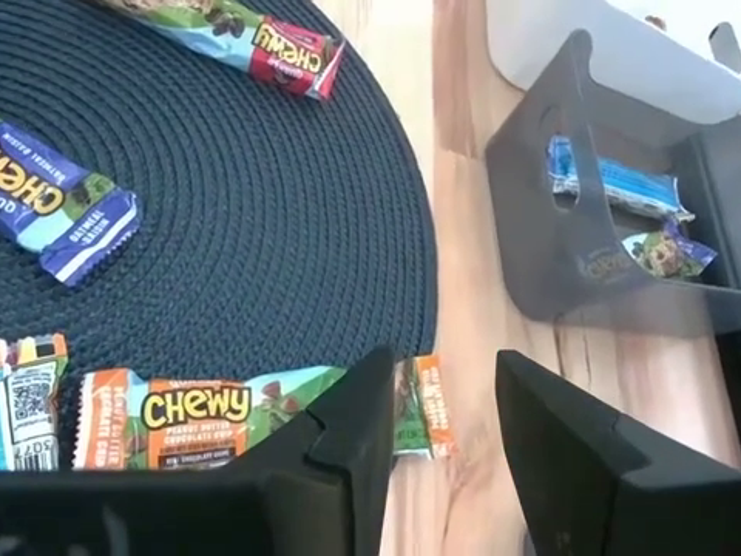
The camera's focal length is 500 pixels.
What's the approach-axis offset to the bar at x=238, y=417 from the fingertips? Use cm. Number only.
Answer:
4.9
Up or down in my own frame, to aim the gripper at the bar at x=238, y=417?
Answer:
down
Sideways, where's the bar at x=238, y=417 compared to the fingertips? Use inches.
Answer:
left 2.6
